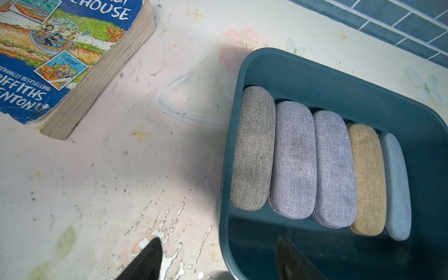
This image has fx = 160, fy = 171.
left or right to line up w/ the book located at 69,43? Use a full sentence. The side of the gripper that the book located at 69,43 is on is the left.
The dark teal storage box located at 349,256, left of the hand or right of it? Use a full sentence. Compared with the jaws, the dark teal storage box located at 349,256 is off to the right.
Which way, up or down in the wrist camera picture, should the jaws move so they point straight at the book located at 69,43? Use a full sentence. For the fingers to point right at the book located at 69,43, the wrist-cam view says move up.
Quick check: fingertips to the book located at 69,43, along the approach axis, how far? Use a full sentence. Along where the gripper points, the separation between its tips and the book located at 69,43 is 152 mm.
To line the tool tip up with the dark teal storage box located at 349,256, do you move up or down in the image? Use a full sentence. In the wrist camera image, pointing straight at the dark teal storage box located at 349,256 requires the gripper to move down.
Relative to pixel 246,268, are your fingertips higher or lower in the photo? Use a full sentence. The fingertips are higher in the photo.
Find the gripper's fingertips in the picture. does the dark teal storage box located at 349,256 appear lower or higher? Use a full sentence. In the picture, the dark teal storage box located at 349,256 appears lower than the gripper's fingertips.
